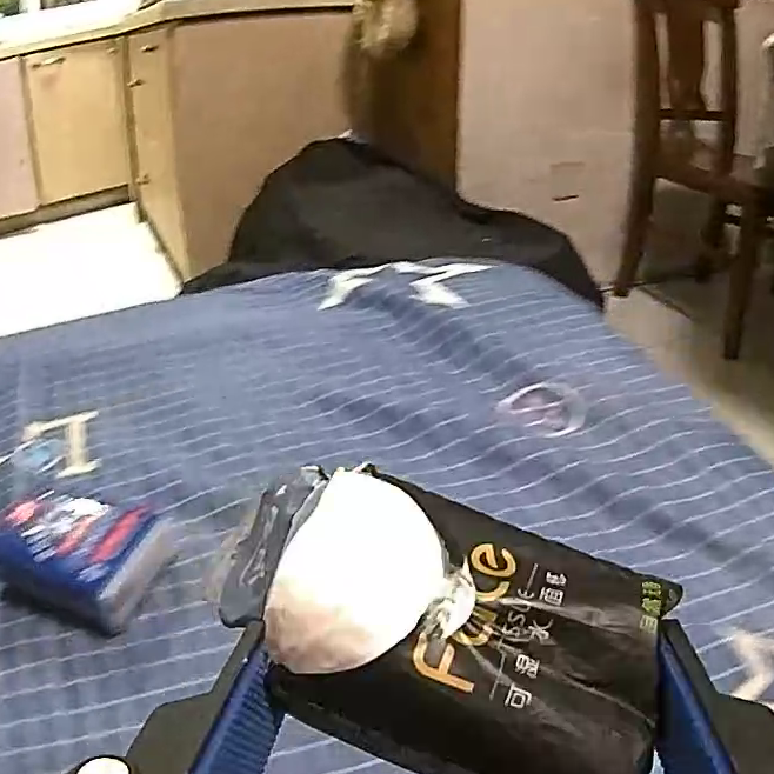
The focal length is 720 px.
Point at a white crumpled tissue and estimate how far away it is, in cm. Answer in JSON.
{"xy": [355, 588], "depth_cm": 11.0}
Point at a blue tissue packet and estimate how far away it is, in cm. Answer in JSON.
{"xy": [79, 559], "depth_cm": 25.3}
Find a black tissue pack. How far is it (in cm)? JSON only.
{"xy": [526, 694], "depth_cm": 10.4}
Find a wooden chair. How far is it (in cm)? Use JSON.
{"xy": [702, 153], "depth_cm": 170.3}
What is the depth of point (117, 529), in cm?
26.9
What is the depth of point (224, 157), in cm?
154.9
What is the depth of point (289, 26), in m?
1.441
